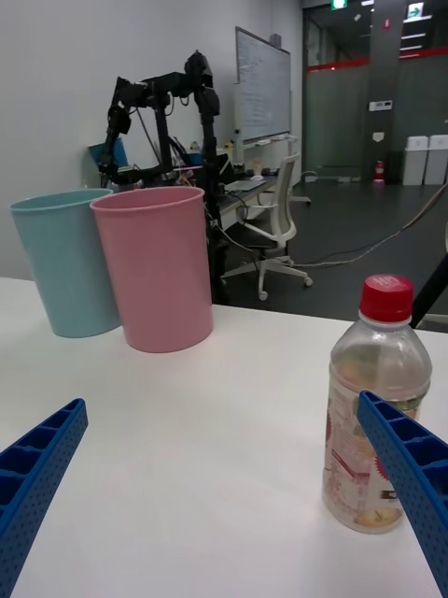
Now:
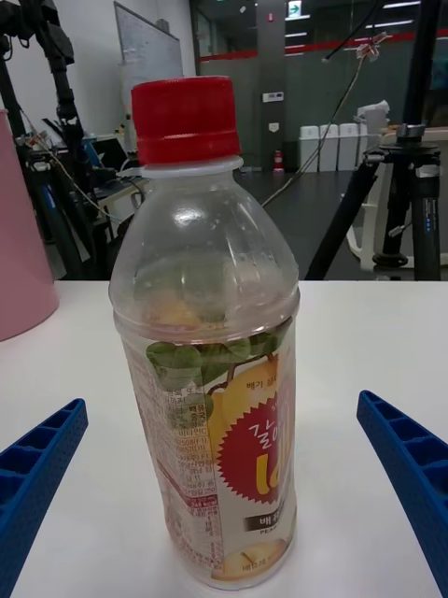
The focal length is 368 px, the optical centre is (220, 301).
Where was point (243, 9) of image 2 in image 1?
[357, 17]
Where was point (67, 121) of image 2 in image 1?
[208, 163]
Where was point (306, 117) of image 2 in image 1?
[416, 126]
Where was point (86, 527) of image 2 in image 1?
[269, 483]
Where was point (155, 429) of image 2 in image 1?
[341, 434]
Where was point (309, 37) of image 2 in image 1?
[428, 39]
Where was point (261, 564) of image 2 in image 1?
[385, 520]
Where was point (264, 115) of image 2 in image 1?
[369, 124]
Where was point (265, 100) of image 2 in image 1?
[371, 109]
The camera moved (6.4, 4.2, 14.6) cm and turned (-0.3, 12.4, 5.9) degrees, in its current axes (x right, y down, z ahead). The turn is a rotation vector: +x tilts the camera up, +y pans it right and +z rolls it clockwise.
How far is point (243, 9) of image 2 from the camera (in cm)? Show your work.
Same point in image 1: (357, 17)
Lens distortion: too large to triangulate
Depth ≈ 565.3 cm
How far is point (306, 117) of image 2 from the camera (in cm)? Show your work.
Same point in image 1: (416, 126)
Lens distortion: small
Corrected for the turn = (416, 126) rotated by (0.3, -12.4, -5.9) degrees = (306, 124)
Shift in y = 124 − 117 = 7 px, too small to triangulate
Depth ≈ 612.3 cm
